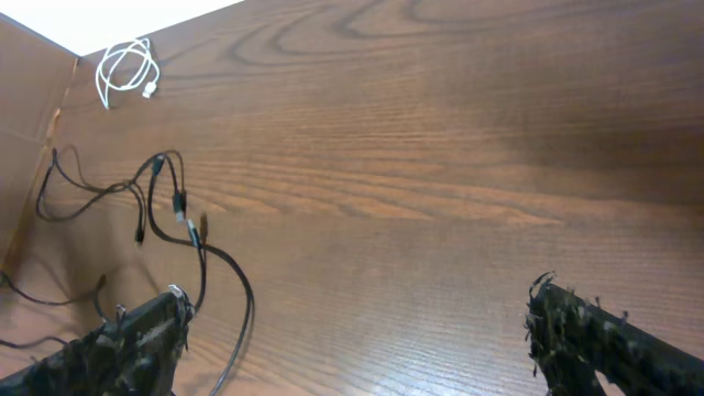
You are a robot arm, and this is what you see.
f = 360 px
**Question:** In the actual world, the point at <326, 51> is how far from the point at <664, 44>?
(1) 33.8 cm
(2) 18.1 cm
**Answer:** 1

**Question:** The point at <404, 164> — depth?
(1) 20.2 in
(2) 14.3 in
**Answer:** 2

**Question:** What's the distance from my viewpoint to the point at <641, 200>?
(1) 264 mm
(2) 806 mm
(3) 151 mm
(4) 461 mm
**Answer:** 1

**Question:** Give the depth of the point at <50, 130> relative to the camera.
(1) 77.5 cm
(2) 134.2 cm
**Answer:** 1

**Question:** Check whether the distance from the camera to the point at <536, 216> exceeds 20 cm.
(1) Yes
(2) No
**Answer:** 1

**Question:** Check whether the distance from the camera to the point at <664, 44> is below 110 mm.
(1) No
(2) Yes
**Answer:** 1

